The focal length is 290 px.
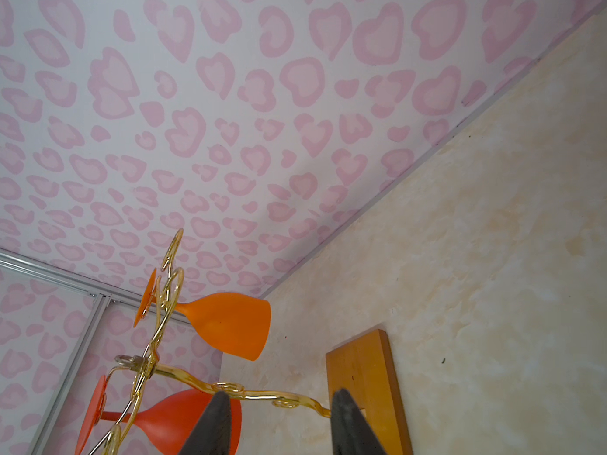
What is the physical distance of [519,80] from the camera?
1.522 feet

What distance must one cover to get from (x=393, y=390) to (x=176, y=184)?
53.1 cm

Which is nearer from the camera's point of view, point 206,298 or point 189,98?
point 206,298

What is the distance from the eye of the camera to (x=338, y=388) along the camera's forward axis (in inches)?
18.00

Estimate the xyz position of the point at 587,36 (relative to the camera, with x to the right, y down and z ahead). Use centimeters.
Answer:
(34.6, -22.0, 40.6)

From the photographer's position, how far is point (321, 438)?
1.550 feet

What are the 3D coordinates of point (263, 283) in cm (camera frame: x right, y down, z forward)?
(-12.1, 15.5, 85.2)

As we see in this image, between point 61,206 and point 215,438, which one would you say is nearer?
point 215,438

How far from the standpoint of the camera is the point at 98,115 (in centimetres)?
50.6

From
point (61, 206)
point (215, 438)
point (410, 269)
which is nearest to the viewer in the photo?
point (215, 438)

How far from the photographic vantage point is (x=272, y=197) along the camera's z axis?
635 mm

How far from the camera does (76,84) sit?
470 mm

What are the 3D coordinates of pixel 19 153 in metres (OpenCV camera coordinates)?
(-0.575, -0.140, 0.548)

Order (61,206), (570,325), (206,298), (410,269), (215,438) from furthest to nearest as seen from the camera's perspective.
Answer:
(61,206) → (410,269) → (206,298) → (570,325) → (215,438)

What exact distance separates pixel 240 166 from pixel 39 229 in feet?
1.843

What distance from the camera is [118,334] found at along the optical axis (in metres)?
0.818

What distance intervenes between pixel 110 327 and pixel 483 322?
3.032 feet

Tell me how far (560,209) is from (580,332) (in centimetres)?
12.3

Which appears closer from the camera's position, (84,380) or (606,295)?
(606,295)

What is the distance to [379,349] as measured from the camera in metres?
0.427

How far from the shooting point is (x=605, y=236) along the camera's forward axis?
0.309 meters

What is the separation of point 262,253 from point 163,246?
10.38 inches

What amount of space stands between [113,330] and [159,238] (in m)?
0.343
